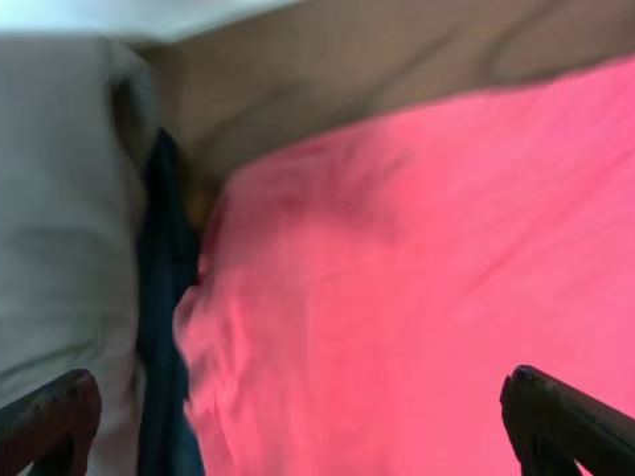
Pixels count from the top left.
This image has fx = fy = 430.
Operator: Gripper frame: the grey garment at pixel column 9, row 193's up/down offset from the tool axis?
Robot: Up by 12mm.
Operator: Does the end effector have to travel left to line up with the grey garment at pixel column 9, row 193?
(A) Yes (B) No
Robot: A
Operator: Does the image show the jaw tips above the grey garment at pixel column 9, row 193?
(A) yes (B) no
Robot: B
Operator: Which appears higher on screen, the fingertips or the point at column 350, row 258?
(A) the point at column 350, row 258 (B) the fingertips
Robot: A
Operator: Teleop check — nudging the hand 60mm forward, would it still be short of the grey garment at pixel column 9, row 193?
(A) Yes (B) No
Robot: A
